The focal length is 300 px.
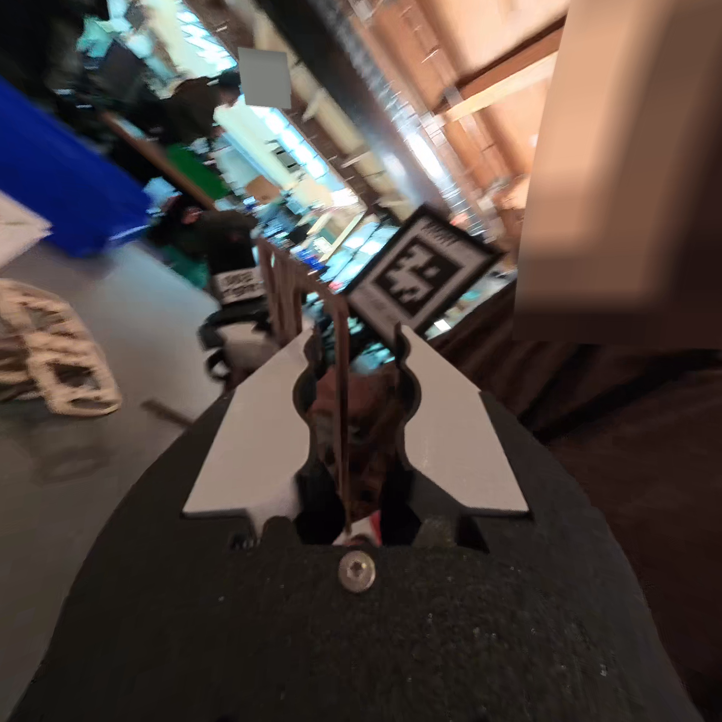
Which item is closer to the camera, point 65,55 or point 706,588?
point 706,588

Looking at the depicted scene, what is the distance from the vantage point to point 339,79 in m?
3.357

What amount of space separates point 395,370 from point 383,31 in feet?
14.557

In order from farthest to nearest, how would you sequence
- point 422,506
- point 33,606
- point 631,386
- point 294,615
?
point 631,386, point 33,606, point 422,506, point 294,615

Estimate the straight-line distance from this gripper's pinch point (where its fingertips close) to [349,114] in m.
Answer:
4.552

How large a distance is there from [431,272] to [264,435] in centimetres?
65.0

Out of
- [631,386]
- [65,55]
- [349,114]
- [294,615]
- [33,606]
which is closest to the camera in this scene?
[294,615]

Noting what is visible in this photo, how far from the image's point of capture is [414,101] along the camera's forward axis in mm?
3256

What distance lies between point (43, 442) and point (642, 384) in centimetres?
47.1

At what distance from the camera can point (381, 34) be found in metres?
3.216

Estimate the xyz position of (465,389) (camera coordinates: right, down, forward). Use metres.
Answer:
(0.033, 0.009, 0.097)

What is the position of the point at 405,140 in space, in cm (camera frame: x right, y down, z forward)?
(54.9, -269.3, 369.9)

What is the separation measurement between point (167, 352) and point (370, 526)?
31.9cm

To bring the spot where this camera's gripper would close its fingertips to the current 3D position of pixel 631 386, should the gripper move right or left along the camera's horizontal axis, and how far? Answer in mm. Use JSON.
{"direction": "right", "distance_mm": 251}

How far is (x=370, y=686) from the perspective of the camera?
0.127 feet

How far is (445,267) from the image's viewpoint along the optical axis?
654mm

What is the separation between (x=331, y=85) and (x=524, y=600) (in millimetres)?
4631

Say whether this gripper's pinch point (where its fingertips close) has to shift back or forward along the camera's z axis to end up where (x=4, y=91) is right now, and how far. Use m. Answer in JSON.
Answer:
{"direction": "forward", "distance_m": 0.277}

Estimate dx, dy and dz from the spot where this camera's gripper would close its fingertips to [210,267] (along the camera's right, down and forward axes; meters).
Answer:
(-0.130, -0.066, 0.107)

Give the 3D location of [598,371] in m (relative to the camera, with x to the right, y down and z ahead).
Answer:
(0.237, 0.010, 0.302)

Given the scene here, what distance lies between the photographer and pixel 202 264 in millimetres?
2707

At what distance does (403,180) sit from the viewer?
4.089 meters

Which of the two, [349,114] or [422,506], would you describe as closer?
[422,506]

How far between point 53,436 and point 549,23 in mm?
3817

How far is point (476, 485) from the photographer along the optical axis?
0.068 metres

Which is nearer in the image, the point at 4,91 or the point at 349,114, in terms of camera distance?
the point at 4,91

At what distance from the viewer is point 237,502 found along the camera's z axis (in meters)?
0.064
